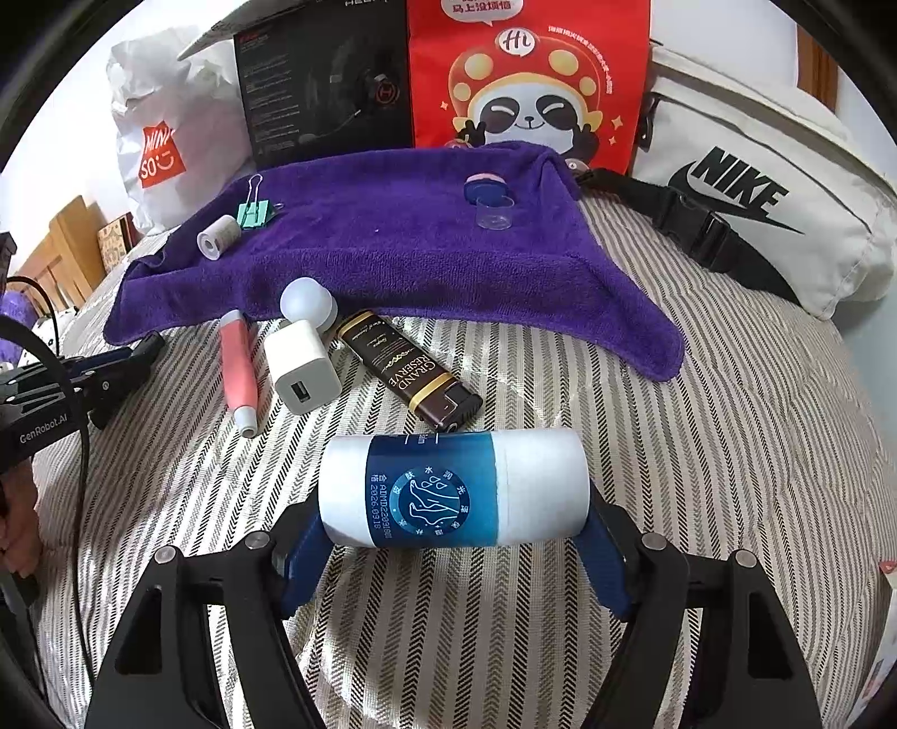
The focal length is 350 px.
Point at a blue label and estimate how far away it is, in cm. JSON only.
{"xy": [431, 484], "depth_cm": 8.6}
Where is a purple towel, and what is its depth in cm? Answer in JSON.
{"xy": [384, 229], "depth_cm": 23.1}
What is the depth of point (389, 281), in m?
0.153
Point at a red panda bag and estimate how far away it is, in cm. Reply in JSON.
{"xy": [475, 84], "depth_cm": 23.5}
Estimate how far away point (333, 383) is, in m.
0.139
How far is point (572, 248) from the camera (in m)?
0.156
